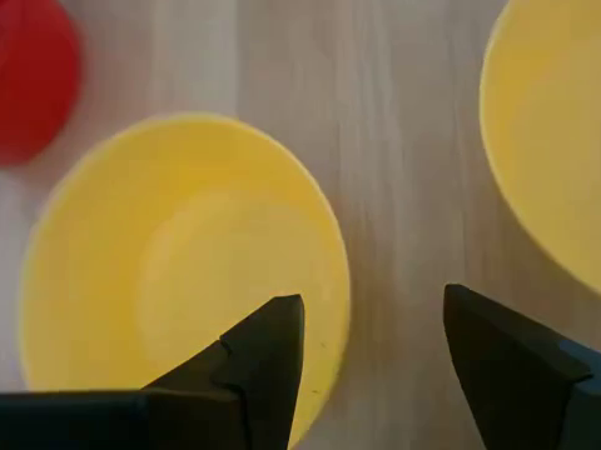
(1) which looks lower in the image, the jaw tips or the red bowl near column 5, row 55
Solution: the jaw tips
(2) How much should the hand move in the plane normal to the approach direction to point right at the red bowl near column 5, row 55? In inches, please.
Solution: left: 5.8 in; up: 2.6 in
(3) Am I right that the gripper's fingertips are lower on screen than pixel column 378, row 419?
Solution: no
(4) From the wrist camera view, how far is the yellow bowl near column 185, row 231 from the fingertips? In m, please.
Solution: approx. 0.101 m
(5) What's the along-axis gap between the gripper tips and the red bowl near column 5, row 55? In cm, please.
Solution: approx. 8.7 cm
